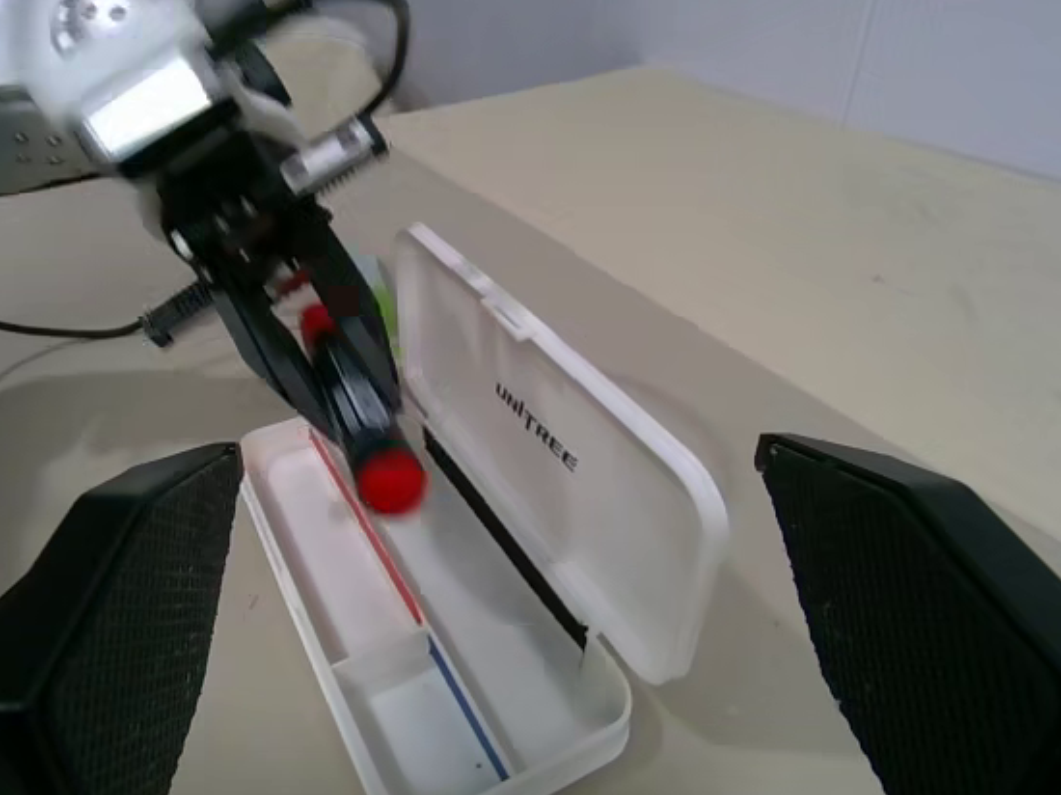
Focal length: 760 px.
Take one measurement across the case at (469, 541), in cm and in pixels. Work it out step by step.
Physical span ~ 13.5 cm
Endpoints: (330, 709), (606, 379)
Span in the image = sqrt((606 - 330)**2 + (709 - 379)**2) = 430 px
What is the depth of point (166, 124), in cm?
19.4
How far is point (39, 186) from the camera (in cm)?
30.9
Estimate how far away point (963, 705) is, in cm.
6.4
